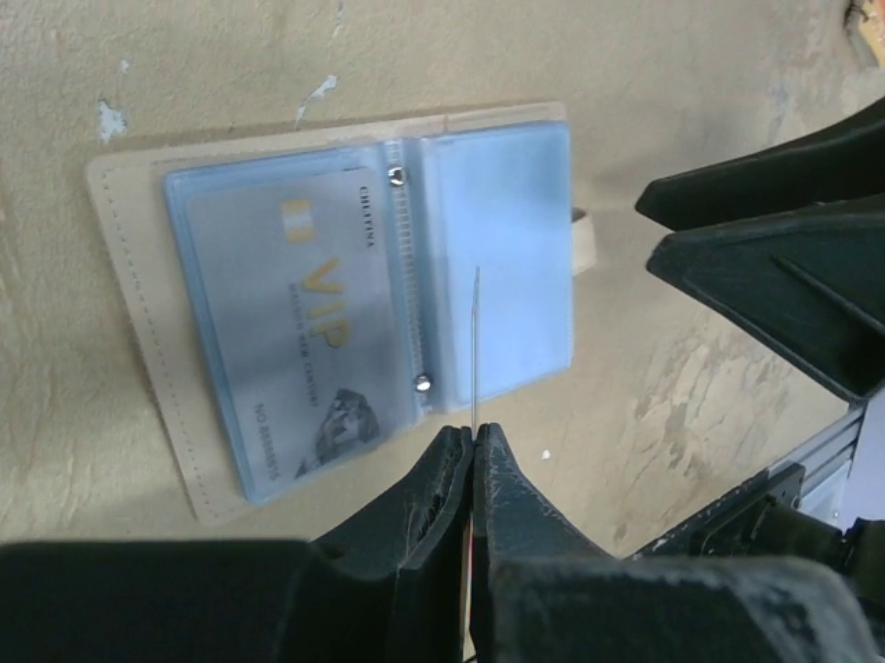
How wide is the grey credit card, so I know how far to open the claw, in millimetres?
~55 mm.
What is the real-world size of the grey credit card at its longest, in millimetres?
~89 mm.
